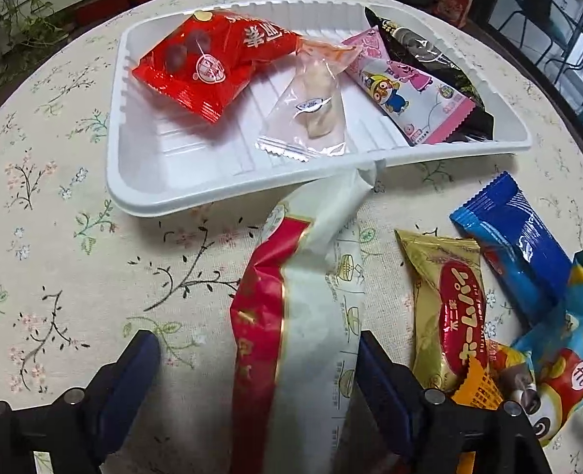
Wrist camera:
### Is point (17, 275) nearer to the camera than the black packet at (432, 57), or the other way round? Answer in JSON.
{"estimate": "point (17, 275)"}

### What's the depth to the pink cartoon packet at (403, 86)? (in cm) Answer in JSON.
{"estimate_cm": 16.4}

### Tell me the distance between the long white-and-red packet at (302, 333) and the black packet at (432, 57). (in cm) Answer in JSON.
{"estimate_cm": 20.4}

